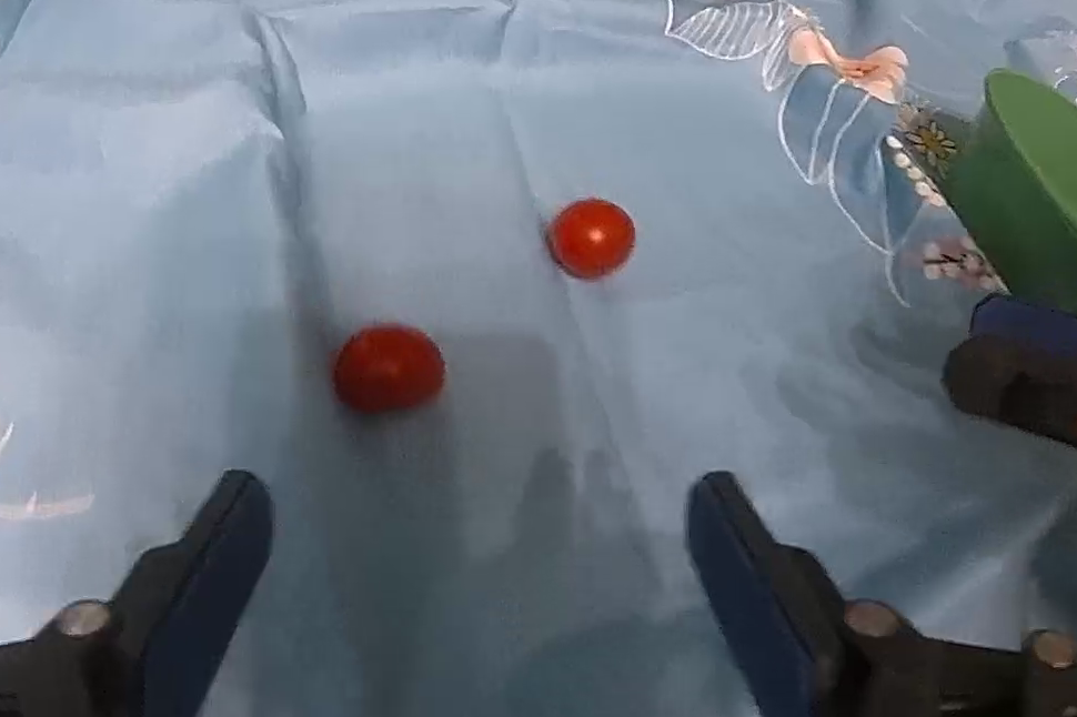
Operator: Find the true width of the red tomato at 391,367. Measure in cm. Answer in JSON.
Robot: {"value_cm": 3.0}
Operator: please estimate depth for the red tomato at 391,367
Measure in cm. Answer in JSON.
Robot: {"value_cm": 17.9}
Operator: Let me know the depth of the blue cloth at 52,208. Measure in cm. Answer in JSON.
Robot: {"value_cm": 19.9}
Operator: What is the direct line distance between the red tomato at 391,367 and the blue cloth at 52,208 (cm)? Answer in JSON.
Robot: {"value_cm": 13.6}
